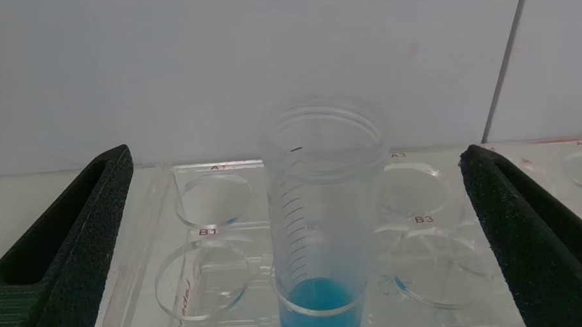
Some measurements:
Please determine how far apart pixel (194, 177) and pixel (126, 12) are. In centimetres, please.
11.7 centimetres
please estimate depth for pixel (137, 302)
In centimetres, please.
22.8 centimetres
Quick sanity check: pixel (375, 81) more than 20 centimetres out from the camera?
Yes
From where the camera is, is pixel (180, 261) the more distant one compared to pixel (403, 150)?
No
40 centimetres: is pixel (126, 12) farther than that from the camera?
No
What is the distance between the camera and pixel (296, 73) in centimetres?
27.1 centimetres
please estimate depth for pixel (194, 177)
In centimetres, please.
29.7 centimetres
